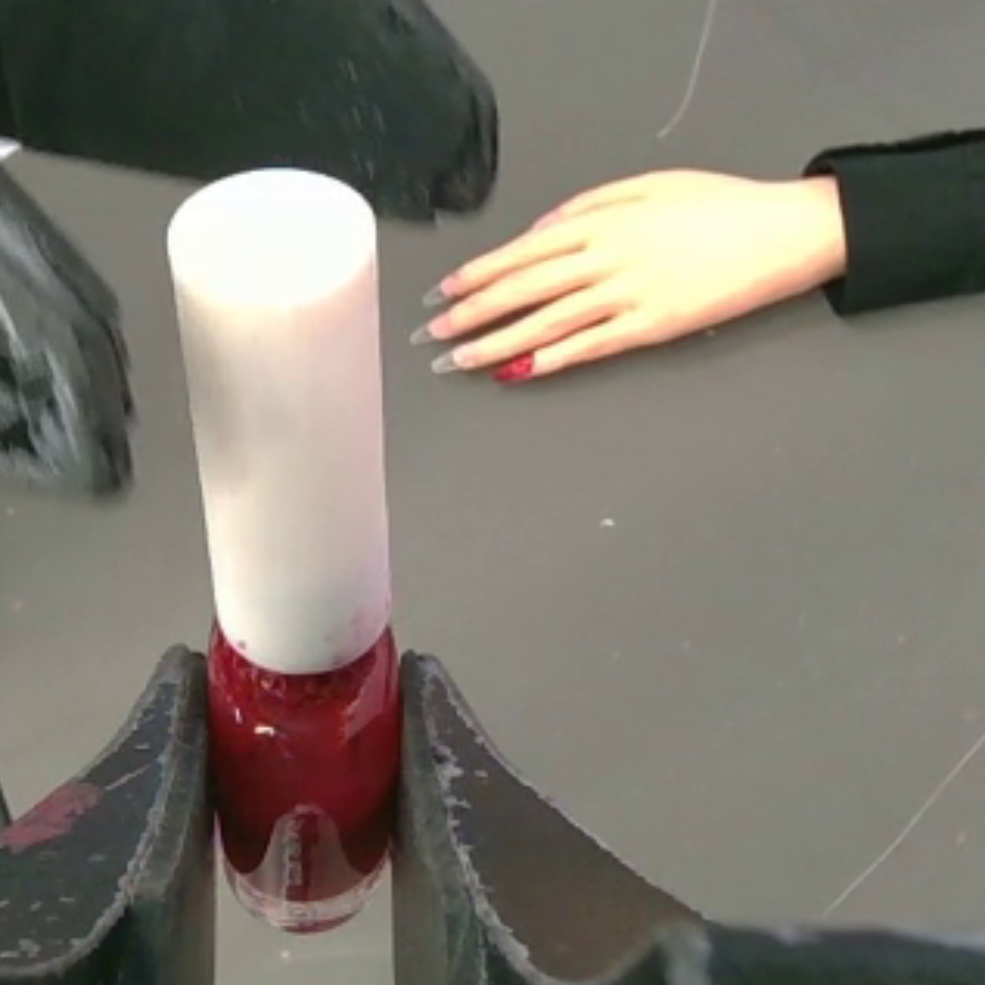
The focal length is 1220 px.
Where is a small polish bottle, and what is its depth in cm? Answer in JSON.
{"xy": [271, 247], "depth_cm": 8.2}
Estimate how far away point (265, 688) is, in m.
0.11
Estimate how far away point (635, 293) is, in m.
0.54
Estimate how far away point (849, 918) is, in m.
0.43
